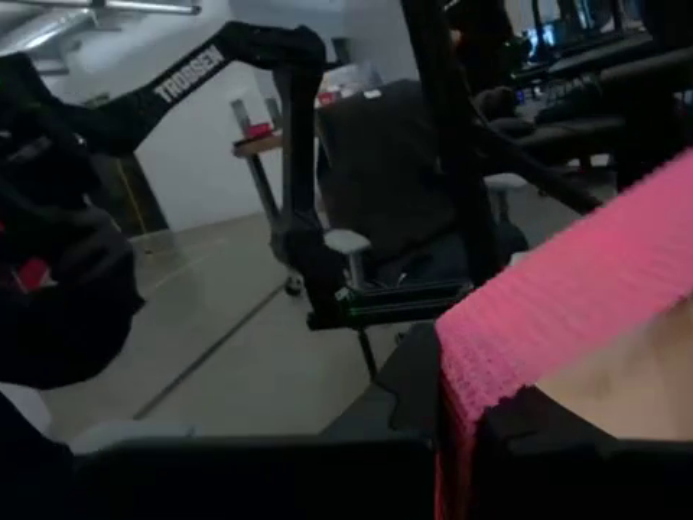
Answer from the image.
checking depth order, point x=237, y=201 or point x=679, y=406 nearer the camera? point x=679, y=406
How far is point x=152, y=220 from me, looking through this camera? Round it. around 5.7 m
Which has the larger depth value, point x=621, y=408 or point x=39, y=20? point x=39, y=20
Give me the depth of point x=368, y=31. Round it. around 5.3 m
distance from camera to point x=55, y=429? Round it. around 2.4 m
